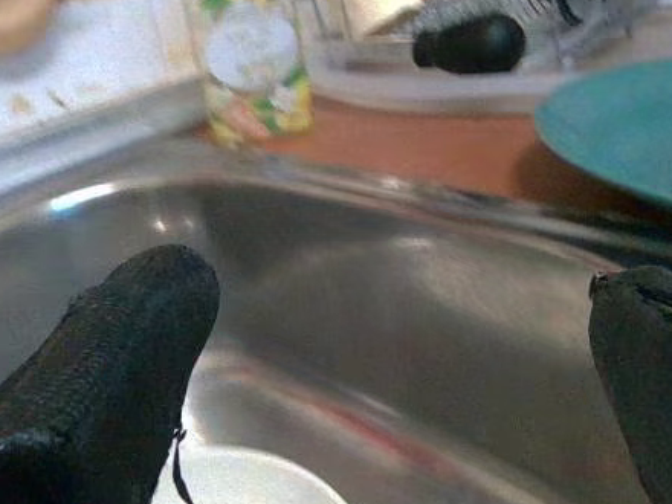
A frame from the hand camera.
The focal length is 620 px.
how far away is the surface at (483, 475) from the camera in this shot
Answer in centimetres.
32.5 centimetres
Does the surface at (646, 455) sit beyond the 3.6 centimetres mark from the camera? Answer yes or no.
Yes
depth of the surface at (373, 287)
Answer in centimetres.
33.6 centimetres
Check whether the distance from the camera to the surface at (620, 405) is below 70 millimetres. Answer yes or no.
No
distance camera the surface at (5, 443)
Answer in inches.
2.3 inches
